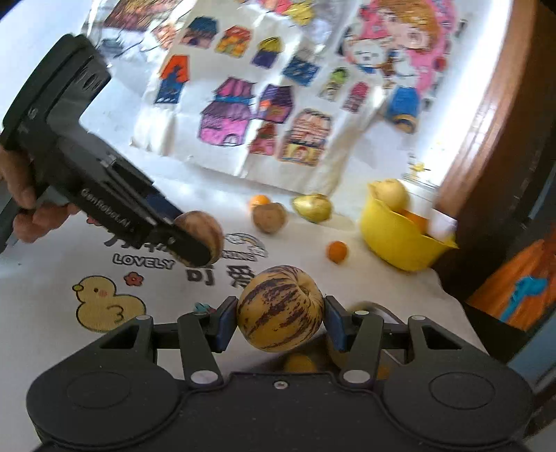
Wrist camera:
distance from camera to the spot at (464,422) in centimetres?
=> Approximately 3.2 cm.
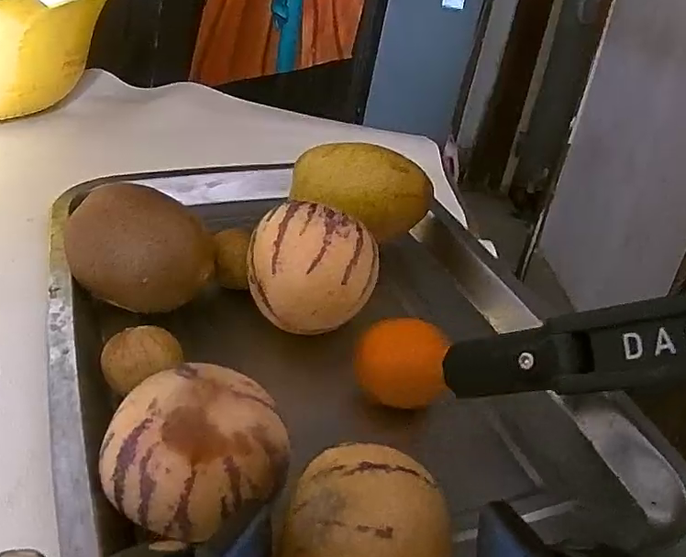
distance from camera to the big brown fruit at (138,260) in centimetres?
=> Approximately 25.3 cm.
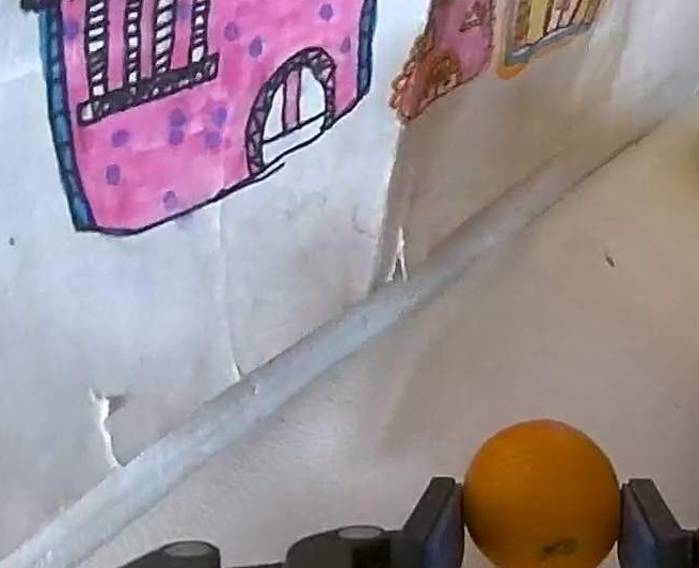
distance from camera to the spot at (434,231) in centimetres?
=> Approximately 22.5 cm.
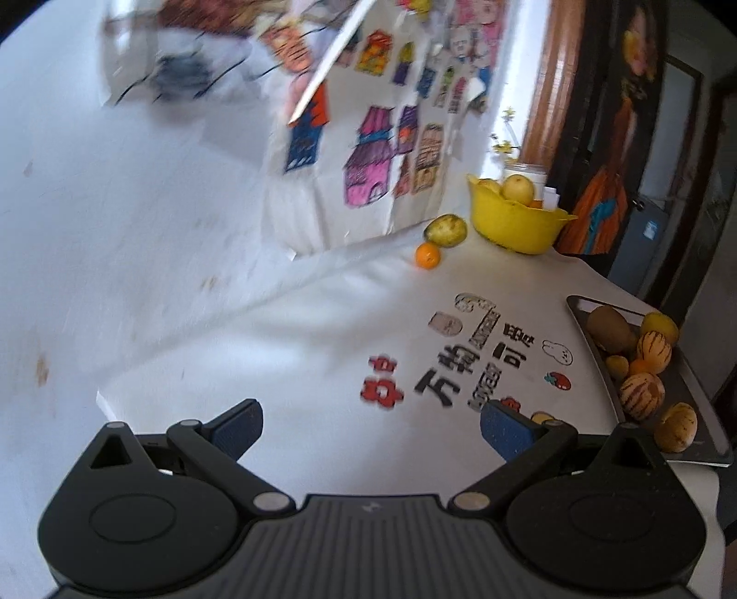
distance from camera to the green-yellow mango at (446,229) in centimetres?
=> Approximately 49.3 cm.
